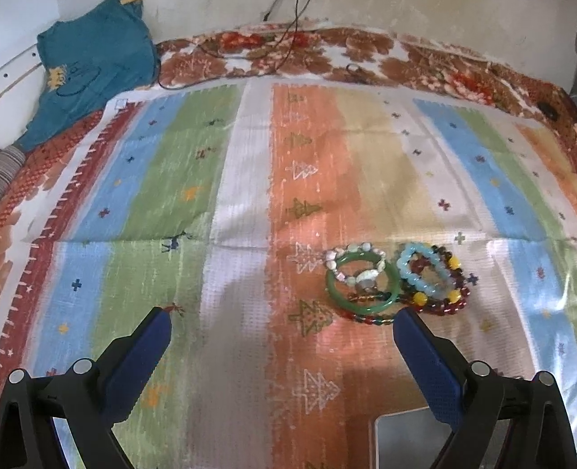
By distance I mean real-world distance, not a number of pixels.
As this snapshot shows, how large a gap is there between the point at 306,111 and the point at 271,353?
1.278 ft

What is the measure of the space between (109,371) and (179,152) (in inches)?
14.65

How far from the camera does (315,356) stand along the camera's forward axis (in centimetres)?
21.7

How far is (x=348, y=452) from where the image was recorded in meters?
0.165

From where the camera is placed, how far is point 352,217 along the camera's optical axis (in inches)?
12.20

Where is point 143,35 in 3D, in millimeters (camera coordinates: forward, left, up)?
(588, 438, 608)

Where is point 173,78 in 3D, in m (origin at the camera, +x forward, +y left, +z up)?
(0.556, 0.280, 0.385)

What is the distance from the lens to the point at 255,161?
36.2cm

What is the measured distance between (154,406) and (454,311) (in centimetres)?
29.7

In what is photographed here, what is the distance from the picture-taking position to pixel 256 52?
2.002ft

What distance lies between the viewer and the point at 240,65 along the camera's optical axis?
578 mm

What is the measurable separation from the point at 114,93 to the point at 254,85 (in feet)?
1.160

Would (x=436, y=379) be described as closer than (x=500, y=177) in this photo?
Yes

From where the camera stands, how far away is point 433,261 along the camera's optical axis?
0.265 metres

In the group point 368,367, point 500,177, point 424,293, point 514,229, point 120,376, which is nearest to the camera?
point 120,376

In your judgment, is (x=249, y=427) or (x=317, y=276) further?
(x=317, y=276)

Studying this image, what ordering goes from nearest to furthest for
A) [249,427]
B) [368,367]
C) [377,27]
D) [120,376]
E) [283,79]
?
1. [120,376]
2. [249,427]
3. [368,367]
4. [283,79]
5. [377,27]

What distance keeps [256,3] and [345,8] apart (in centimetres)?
26.9

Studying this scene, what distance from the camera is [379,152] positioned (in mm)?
384

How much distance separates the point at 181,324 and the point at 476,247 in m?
0.338

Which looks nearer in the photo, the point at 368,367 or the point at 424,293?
the point at 368,367

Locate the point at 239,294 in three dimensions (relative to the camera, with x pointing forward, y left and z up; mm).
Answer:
(250, 45, -56)

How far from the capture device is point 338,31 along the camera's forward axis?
2.110 ft
